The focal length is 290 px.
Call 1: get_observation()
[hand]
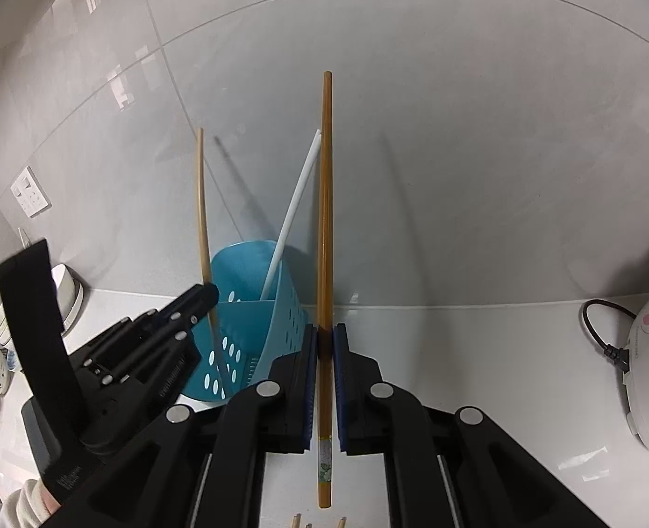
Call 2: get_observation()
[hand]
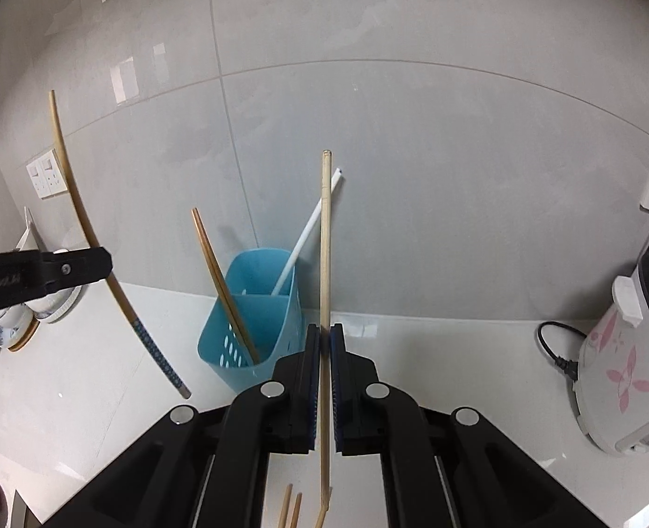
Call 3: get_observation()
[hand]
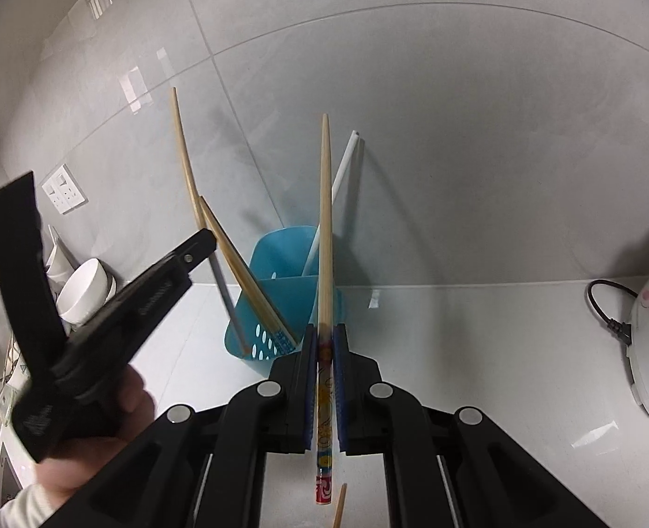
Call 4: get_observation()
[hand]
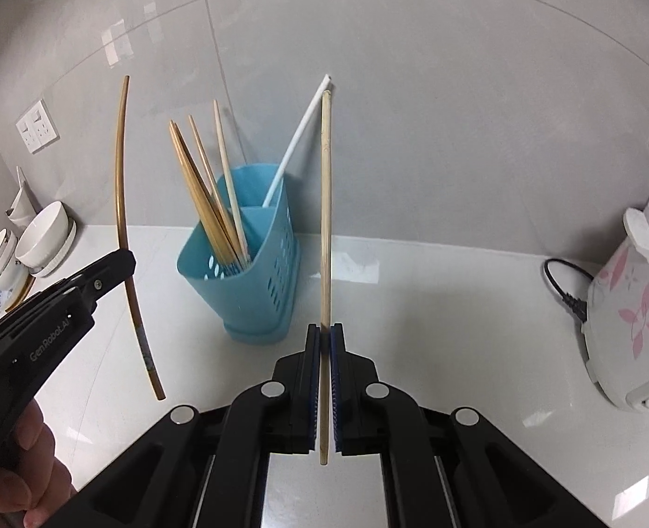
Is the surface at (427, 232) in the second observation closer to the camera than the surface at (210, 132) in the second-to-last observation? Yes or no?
No.
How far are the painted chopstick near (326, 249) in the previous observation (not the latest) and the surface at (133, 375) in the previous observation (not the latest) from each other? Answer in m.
0.112
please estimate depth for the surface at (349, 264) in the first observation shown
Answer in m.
0.297
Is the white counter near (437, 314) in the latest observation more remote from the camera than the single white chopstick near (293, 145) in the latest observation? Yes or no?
Yes.
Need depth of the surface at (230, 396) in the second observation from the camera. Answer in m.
0.331
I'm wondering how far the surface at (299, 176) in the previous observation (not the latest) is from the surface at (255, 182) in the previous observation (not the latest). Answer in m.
0.054
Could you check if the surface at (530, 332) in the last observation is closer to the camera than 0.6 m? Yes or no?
Yes.
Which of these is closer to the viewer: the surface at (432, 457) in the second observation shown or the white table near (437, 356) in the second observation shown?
surface at (432, 457) in the second observation shown
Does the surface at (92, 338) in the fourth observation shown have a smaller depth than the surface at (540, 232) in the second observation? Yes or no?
No.
